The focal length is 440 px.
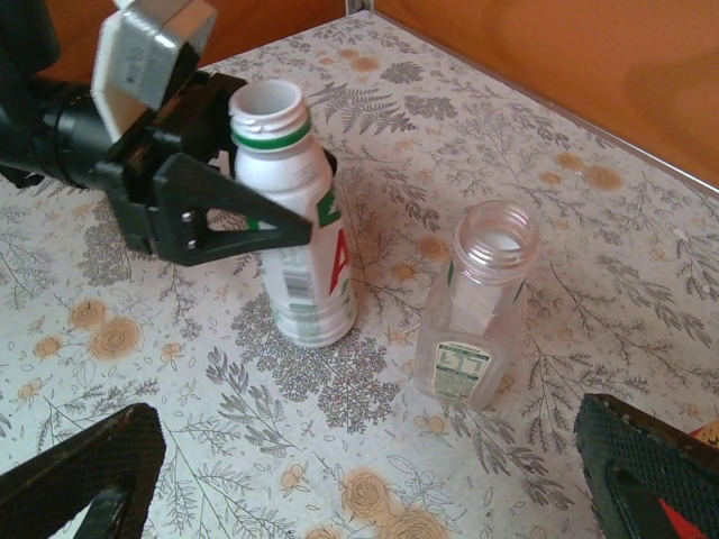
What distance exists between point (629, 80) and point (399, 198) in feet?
1.012

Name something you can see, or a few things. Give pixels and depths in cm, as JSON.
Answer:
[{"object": "white bottle", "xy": [306, 288], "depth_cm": 28.4}]

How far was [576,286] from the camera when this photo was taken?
37.9cm

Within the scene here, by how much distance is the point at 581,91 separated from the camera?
54.9 centimetres

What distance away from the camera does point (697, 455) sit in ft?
0.212

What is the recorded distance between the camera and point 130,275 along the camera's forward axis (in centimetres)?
40.3

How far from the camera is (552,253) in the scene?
402mm

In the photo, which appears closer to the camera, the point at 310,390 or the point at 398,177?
the point at 310,390

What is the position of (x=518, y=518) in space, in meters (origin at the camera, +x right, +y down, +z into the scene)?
(0.099, 0.154, 0.273)

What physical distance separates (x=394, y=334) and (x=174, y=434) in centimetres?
18.0

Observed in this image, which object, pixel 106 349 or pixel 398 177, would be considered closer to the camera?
pixel 106 349

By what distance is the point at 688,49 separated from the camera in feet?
1.446

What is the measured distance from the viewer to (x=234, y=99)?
0.688 ft

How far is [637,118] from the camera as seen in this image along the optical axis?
0.510 m

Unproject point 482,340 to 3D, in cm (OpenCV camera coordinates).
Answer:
(6.8, 3.8, 24.5)

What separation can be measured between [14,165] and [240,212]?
0.143 metres

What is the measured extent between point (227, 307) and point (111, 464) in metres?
0.309

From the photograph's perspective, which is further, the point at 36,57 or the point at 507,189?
the point at 507,189
